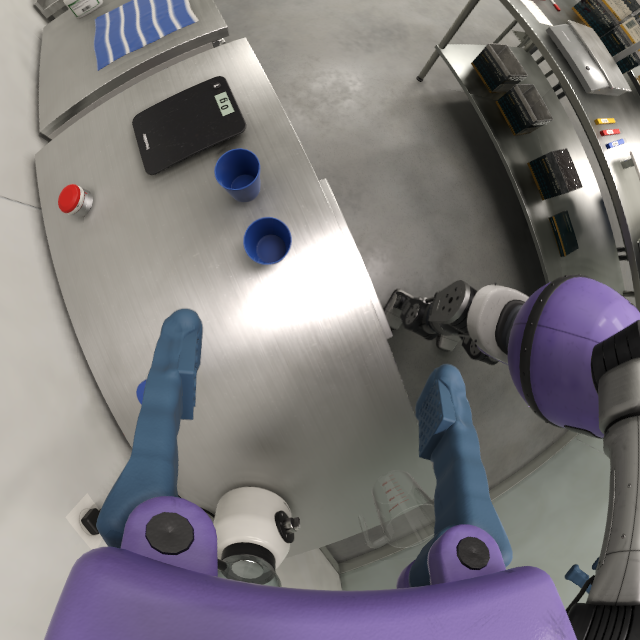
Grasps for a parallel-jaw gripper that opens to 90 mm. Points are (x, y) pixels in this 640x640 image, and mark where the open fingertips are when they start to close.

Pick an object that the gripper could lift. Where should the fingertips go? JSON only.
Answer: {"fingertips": [[222, 204], [268, 176]]}

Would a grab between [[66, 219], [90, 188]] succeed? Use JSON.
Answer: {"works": true}

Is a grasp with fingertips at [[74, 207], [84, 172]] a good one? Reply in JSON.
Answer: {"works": false, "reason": "finger_hits_object"}

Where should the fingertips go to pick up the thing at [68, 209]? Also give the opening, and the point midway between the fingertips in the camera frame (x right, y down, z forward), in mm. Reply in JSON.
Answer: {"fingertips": [[68, 219], [83, 183]], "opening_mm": 81, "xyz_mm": [-504, -246, 468]}

